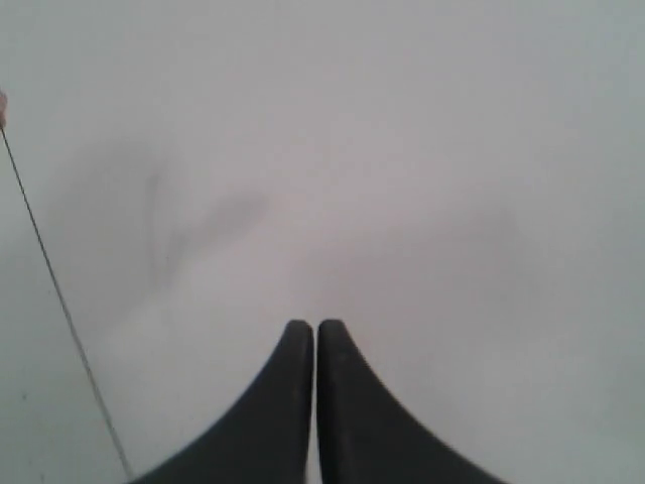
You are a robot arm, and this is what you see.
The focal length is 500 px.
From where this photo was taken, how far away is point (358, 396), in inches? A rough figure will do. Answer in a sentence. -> From where the picture was taken, point (358, 396) is about 3in away.
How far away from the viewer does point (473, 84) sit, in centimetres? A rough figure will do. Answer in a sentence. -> The range from the camera to point (473, 84) is 72cm.
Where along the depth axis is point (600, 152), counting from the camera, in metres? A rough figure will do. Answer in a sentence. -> The camera sees point (600, 152) at a depth of 0.65m.
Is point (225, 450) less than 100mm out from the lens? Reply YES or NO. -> YES.
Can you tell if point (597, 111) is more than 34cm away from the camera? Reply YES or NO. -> YES.
